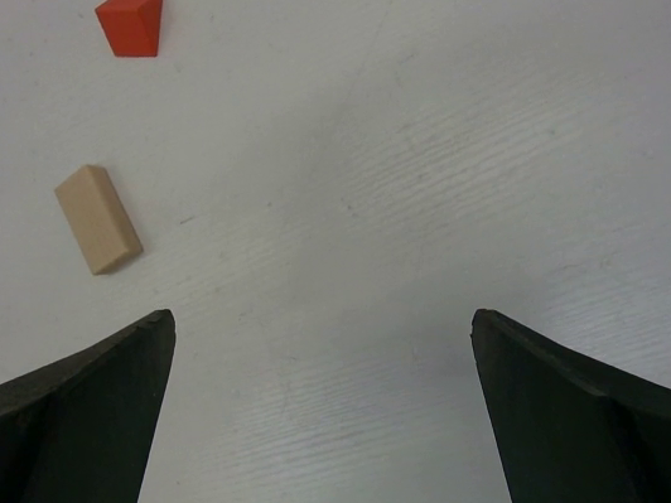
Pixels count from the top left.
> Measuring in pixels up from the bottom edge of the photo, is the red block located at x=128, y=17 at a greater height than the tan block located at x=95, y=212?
Yes
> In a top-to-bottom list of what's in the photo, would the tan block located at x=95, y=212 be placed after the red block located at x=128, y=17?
Yes
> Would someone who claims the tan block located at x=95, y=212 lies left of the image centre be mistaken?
No
